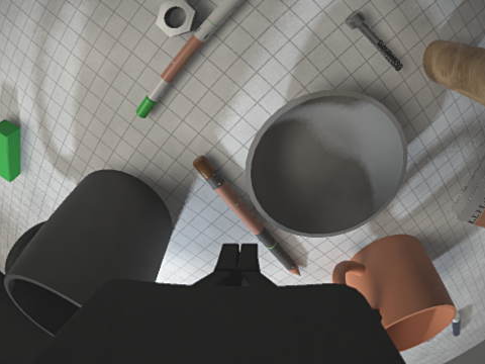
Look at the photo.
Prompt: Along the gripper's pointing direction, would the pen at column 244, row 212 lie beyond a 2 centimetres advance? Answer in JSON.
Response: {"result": true}

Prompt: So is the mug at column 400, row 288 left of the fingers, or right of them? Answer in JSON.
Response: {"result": "right"}

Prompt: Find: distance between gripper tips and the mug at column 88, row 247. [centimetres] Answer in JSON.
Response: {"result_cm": 8.4}

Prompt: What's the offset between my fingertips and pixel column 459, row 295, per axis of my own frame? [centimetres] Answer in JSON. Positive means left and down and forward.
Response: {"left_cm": -29.5, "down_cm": 13.9, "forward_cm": 11.0}

